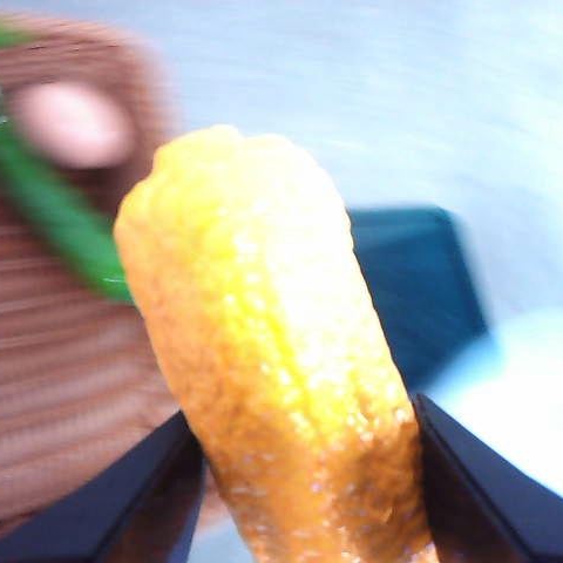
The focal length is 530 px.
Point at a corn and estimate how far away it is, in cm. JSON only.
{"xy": [270, 353], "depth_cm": 8.6}
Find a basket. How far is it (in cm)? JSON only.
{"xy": [34, 353], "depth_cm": 29.9}
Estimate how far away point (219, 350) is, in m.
0.088
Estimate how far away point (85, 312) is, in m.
0.318
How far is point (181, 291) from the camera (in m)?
0.090
